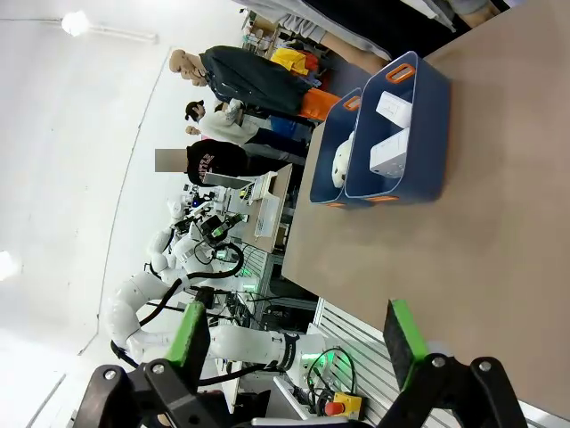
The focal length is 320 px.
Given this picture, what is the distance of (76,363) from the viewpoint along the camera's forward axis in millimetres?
3532

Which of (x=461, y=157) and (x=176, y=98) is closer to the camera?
(x=461, y=157)

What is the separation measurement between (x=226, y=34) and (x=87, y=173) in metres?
3.022

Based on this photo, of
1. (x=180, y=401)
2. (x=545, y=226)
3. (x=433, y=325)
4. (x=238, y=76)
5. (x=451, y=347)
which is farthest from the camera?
(x=238, y=76)

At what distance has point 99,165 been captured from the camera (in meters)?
4.216

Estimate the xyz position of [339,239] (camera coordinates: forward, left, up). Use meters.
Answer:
(0.844, -0.142, -0.051)

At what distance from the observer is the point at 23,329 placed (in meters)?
3.477

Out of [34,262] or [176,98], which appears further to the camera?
[176,98]

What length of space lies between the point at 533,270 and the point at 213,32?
5.371 meters

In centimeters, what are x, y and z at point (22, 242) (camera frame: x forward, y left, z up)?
(363.0, 384.9, -32.3)

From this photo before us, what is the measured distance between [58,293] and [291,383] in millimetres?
4343

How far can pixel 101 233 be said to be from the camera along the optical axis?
13.741 ft

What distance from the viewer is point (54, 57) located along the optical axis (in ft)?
12.548

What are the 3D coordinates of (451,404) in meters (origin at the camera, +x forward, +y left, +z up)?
(0.084, -0.054, -0.060)

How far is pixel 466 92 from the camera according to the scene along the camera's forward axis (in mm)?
482

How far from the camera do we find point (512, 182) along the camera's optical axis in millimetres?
369

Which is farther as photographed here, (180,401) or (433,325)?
(433,325)

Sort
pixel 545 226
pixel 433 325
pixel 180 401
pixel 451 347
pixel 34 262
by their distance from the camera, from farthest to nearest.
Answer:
pixel 34 262 > pixel 433 325 > pixel 451 347 > pixel 545 226 > pixel 180 401

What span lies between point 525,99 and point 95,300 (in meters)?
5.028

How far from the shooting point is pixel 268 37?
4048 millimetres

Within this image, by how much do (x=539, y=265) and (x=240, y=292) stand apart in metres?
2.077

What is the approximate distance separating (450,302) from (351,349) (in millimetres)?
544

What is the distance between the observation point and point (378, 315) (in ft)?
1.989
